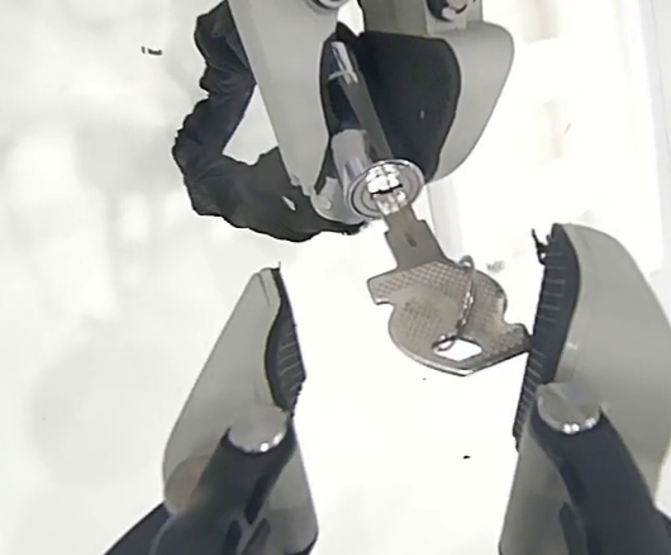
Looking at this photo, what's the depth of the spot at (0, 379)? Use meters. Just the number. 0.422
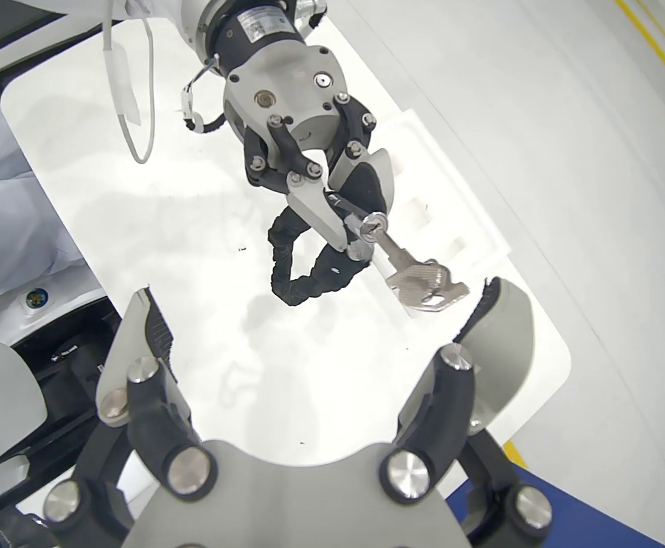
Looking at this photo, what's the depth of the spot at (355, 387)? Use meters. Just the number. 0.473
